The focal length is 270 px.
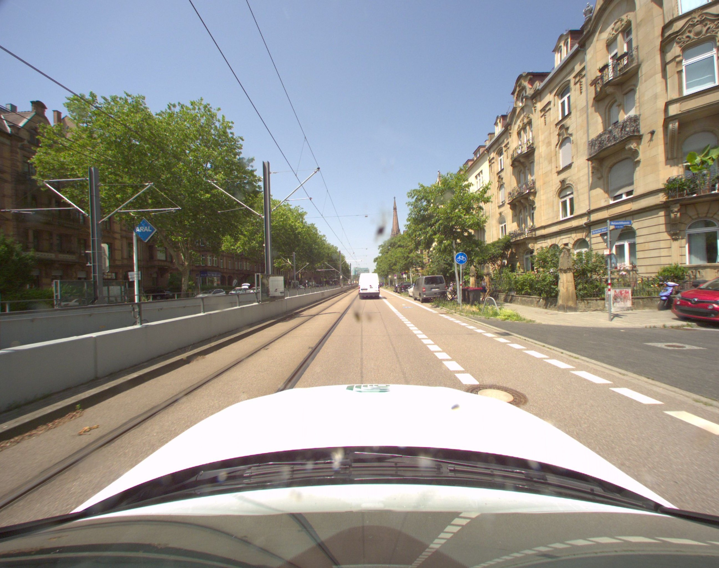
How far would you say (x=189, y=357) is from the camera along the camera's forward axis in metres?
5.59

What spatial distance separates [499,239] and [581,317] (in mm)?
16167

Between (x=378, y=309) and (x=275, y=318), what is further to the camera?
(x=378, y=309)

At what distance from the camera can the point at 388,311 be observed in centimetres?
1510

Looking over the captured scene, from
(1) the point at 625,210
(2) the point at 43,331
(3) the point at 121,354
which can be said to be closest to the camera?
(3) the point at 121,354

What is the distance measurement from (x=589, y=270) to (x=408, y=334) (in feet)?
31.0

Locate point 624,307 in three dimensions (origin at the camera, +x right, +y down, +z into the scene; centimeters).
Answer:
(1074, 100, 1110)

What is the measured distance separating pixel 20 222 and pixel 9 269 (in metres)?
9.27

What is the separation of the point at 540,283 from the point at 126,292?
20.9 m

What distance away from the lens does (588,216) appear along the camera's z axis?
1730cm

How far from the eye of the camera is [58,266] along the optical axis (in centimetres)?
2702

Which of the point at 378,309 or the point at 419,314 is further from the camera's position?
the point at 378,309

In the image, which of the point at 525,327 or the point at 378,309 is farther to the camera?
the point at 378,309

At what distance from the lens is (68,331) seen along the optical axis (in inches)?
431

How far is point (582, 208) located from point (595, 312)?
10.3 m

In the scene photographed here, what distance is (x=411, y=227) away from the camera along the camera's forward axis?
50.2 feet

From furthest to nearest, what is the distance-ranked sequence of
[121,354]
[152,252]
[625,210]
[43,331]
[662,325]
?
1. [152,252]
2. [625,210]
3. [43,331]
4. [662,325]
5. [121,354]

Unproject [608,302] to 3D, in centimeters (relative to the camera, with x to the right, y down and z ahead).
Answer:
(1028, 85, 1132)

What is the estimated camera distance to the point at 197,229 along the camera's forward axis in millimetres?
27566

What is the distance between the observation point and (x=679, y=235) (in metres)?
12.6

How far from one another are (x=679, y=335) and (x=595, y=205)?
1254 centimetres

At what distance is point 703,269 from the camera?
11.4 meters

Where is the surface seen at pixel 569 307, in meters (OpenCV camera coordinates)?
(8.73, 1.06, 11.47)
